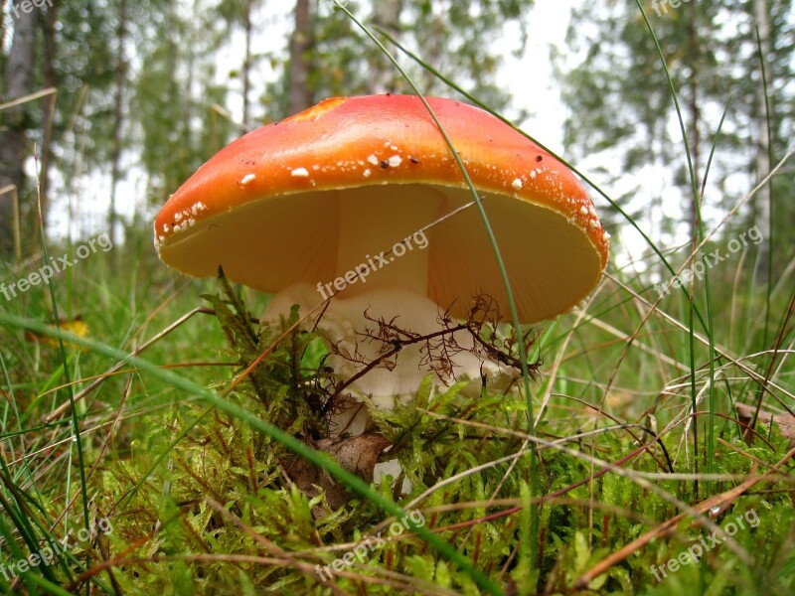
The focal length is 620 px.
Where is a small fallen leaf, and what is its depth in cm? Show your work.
Position in the image: (347, 457)
Opposite edges: (301, 490), (385, 438)
Apparent size = √((385 - 301)² + (490 - 438)²) = 99 px
Real size ≈ 2.5 cm
Distance from the camera = focal length × real size / apparent size = 620 × 2.5 / 99 = 15.7 cm
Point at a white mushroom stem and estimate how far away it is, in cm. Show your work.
Position in the image: (382, 300)
Opposite edges: (378, 479), (380, 189)
Apparent size = √((380 - 378)² + (479 - 189)²) = 290 px
Real size ≈ 8.0 cm
Distance from the camera = focal length × real size / apparent size = 620 × 8.0 / 290 = 17.1 cm
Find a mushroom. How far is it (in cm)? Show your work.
Position in the image: (377, 206)
Opposite edges: (162, 210), (607, 237)
Apparent size = √((607 - 162)² + (237 - 210)²) = 446 px
Real size ≈ 12.2 cm
Distance from the camera = focal length × real size / apparent size = 620 × 12.2 / 446 = 17.0 cm
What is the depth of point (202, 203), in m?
0.137
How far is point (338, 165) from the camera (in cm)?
12.8
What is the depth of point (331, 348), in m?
0.168
